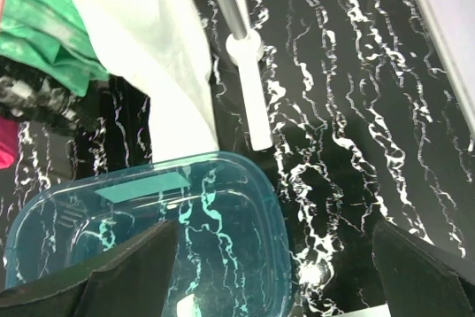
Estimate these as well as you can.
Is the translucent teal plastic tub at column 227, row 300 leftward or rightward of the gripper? left
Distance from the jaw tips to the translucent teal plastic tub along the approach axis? 106 millimetres
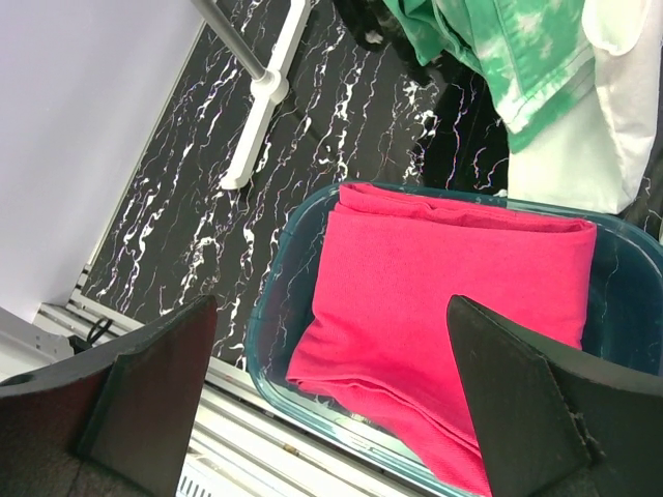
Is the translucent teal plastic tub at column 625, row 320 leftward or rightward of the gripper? right
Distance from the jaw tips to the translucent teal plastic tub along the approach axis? 105 millimetres
